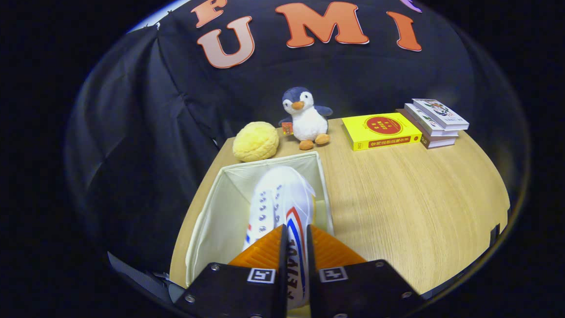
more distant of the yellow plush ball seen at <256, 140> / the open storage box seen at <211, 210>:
yellow plush ball
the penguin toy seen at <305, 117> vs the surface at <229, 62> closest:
penguin toy seen at <305, 117>
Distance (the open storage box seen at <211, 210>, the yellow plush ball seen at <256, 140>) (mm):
313
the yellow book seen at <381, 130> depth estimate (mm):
457
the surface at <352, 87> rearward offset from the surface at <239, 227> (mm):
329
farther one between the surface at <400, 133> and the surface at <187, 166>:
surface at <187, 166>
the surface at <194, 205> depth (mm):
488
